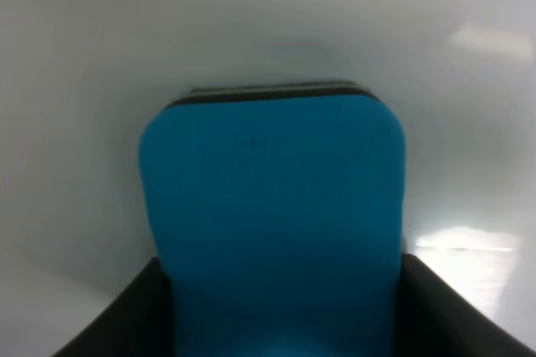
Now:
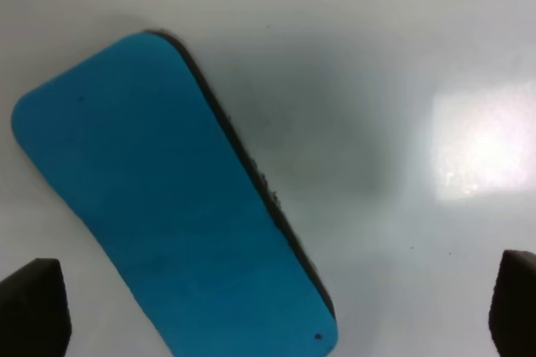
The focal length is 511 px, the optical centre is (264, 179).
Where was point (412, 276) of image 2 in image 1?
out of view
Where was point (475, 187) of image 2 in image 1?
out of view
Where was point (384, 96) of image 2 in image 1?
out of view
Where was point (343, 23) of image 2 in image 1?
out of view
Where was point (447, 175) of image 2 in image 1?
out of view
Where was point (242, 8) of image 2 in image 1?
out of view
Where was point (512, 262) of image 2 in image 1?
on the gripper
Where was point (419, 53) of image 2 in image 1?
out of view
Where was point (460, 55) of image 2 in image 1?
out of view
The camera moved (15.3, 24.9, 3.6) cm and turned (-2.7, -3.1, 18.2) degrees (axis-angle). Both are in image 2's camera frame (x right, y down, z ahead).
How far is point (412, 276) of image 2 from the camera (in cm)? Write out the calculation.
Same point in image 1: out of view, so can't triangulate
Depth by eye ≈ 17.1 cm
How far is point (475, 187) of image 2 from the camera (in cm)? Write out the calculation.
Same point in image 1: out of view, so can't triangulate
Depth by eye ≈ 16.3 cm
